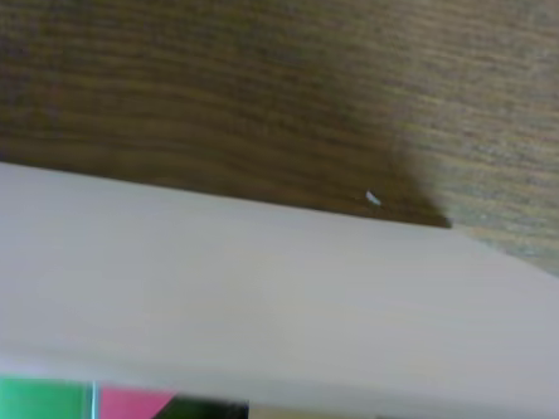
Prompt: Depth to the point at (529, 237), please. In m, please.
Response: About 0.132 meters.

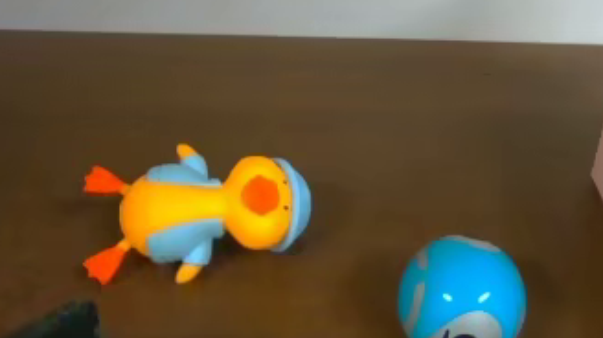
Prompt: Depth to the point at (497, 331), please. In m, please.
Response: About 0.254 meters.

